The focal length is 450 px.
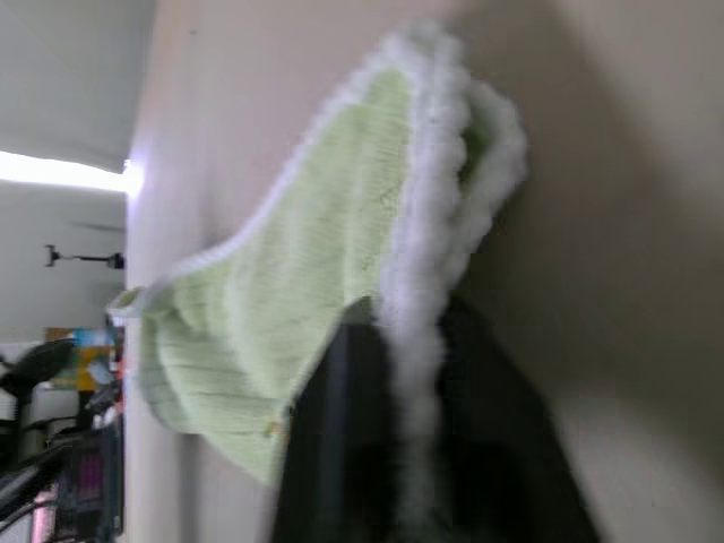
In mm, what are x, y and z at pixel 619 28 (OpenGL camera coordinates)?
(46, 43, -78)

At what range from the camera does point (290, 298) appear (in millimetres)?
148

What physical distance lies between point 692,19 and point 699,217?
0.102ft

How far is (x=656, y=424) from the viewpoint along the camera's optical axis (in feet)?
0.242

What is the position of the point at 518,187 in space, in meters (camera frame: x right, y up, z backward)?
(0.031, 0.017, -0.088)

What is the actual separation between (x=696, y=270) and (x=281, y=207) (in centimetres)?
12.7

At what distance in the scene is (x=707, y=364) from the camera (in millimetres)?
68

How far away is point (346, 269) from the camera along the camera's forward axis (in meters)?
0.120

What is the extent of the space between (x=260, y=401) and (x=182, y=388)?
72 millimetres

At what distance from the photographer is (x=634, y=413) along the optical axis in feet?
0.251

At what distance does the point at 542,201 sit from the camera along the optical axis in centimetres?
8.6

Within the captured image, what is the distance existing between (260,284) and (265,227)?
0.023 metres

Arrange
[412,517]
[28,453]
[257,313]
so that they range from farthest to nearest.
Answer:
[28,453]
[257,313]
[412,517]

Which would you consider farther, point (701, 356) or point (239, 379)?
point (239, 379)

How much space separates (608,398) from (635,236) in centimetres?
2.9

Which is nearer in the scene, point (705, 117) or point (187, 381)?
point (705, 117)

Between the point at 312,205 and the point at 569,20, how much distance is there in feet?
0.275

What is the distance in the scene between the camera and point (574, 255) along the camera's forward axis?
0.083m

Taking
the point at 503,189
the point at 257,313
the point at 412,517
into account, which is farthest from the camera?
the point at 257,313

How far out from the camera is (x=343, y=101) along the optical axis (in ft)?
0.415

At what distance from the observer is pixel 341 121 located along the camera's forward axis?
0.128 metres

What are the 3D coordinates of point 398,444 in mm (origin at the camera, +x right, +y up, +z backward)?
(5, -24, -62)

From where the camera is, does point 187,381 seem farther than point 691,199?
Yes
